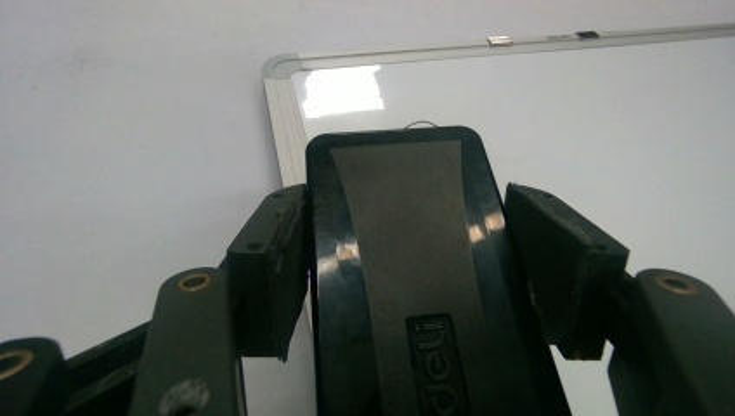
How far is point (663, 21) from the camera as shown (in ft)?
1.135

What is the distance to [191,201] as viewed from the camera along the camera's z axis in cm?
18.5

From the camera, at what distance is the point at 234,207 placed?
0.608ft

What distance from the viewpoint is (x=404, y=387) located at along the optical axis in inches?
2.79

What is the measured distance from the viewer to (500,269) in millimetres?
85

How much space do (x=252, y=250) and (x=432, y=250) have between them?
1.57 inches

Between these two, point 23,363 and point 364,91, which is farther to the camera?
point 364,91

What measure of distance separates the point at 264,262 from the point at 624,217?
203mm

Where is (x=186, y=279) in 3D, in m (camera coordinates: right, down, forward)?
(-0.032, 0.013, 0.066)

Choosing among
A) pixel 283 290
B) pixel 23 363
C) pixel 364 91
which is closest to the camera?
pixel 23 363

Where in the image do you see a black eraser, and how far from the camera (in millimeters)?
[408, 260], 85 millimeters

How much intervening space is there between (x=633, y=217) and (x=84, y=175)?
286mm

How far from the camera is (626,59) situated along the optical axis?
0.285 meters

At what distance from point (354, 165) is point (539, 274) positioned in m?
0.051

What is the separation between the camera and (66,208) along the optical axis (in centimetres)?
17.6

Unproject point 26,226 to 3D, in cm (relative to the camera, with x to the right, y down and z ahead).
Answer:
(-15.5, 0.8, 17.0)

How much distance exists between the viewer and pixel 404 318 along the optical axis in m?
0.078

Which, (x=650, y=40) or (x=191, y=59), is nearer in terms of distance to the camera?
(x=191, y=59)
